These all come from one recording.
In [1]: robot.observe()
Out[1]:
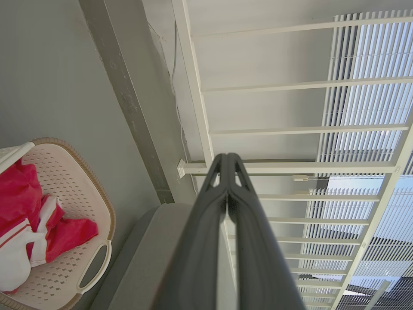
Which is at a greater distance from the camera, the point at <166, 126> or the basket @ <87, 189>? the point at <166, 126>
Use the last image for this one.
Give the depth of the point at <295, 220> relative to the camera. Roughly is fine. 120 cm
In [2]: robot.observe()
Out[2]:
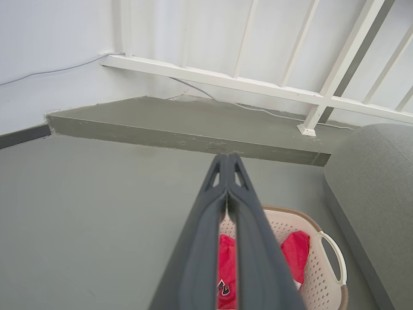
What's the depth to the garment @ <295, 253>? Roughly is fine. 48 cm
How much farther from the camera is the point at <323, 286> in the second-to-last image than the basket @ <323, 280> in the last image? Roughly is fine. 97 cm
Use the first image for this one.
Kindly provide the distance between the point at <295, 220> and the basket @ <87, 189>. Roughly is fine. 111 cm
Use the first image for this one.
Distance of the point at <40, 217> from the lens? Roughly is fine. 43 cm
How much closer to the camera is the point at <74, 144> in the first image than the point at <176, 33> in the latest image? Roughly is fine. 29 cm
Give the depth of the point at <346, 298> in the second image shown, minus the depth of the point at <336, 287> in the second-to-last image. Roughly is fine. -100 cm
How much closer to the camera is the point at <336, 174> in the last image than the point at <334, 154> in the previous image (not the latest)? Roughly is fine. 36 cm
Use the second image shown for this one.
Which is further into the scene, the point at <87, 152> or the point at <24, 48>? the point at <87, 152>
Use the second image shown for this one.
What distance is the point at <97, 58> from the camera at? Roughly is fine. 71 cm
